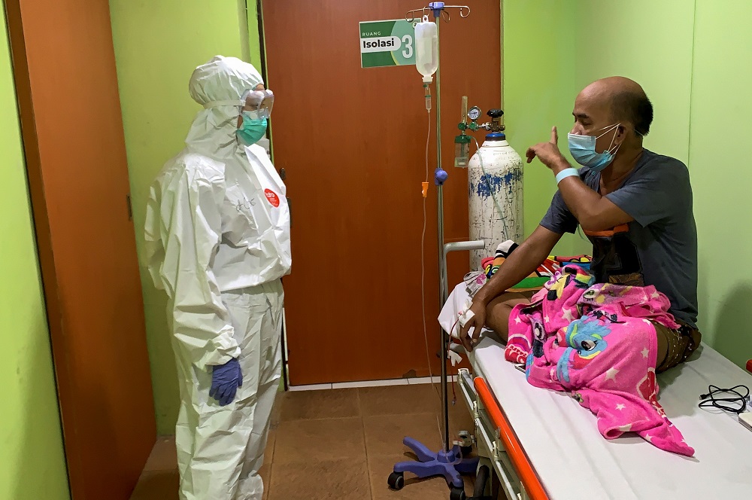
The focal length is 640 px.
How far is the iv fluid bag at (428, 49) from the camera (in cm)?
221.1
